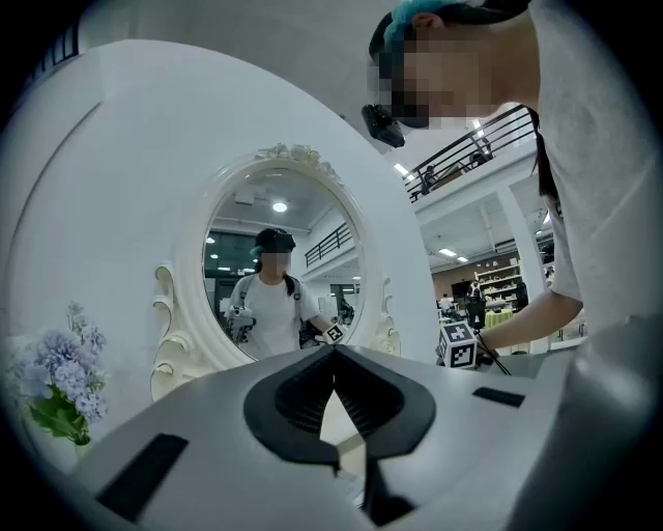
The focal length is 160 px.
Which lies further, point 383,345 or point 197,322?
point 383,345

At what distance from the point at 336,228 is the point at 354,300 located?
24.5cm

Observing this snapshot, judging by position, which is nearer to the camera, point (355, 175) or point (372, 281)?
point (372, 281)

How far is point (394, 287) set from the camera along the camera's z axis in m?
0.56

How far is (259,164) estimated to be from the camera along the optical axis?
36.3 centimetres

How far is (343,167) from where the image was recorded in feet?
1.95

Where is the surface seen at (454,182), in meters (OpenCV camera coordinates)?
(2.387, -1.637, 2.340)

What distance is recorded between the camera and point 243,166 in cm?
33.1

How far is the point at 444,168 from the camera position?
8.580ft

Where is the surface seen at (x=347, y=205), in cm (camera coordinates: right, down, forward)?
(6.0, -21.5, 52.9)

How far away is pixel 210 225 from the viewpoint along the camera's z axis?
0.959 feet

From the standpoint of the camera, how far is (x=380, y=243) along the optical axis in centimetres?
57.9

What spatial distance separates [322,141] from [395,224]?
516mm

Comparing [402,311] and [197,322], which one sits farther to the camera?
[402,311]

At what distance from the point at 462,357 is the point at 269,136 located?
0.80m

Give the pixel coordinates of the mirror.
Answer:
[279,259]

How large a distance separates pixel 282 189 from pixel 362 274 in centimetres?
37.3

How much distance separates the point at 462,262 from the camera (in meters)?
5.43
